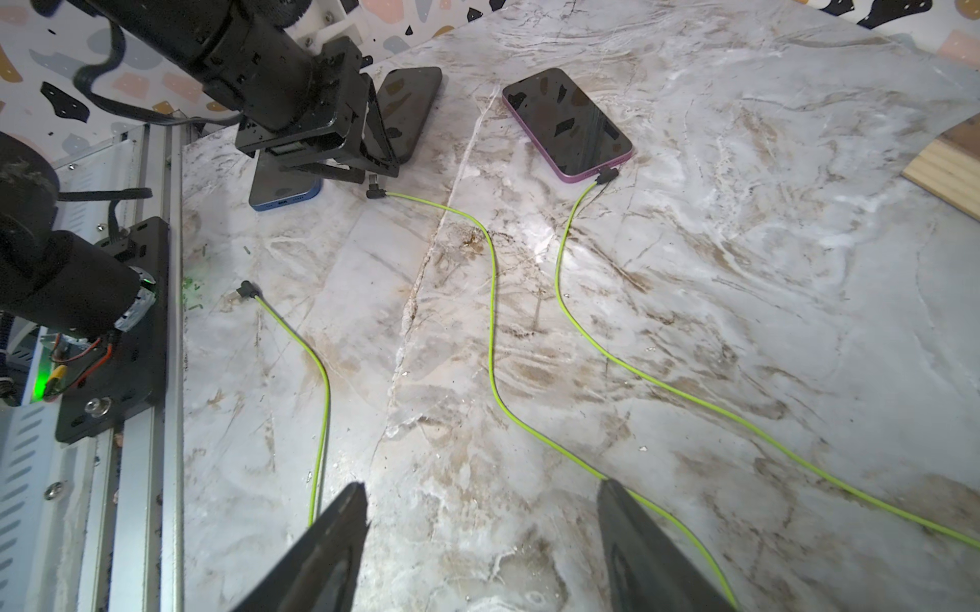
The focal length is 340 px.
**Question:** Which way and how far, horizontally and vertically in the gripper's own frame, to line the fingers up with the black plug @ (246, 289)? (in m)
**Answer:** 0.199 meters left, 0.030 meters down

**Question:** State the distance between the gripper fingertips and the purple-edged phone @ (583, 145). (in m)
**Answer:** 0.299 meters

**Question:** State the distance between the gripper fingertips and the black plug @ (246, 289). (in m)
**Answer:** 0.281 meters

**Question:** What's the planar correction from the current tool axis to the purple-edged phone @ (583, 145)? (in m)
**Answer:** 0.088 meters right, 0.069 meters up

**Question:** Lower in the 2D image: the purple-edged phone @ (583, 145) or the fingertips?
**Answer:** the fingertips

